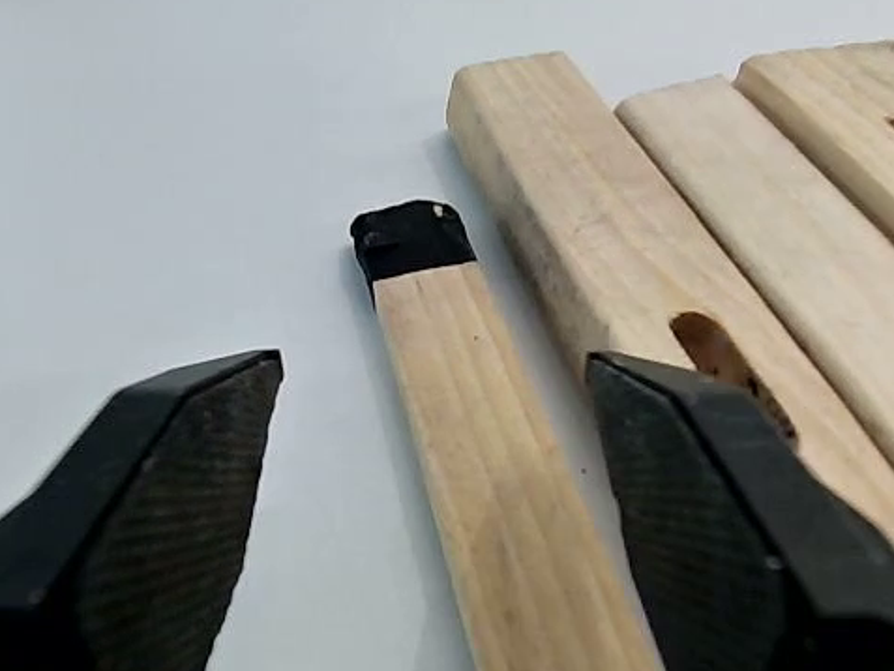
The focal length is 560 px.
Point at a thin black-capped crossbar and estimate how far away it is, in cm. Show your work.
Location: (482, 467)
Opposite edges: (430, 505), (565, 460)
Apparent size = sqrt((565 - 430)^2 + (505 - 460)^2) = 142 px
Real size: about 2.7 cm
Depth = focal length * real size / apparent size = 560 * 2.7 / 142 = 10.6 cm
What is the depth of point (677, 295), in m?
0.11
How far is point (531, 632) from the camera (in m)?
0.09
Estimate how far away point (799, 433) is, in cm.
9.8
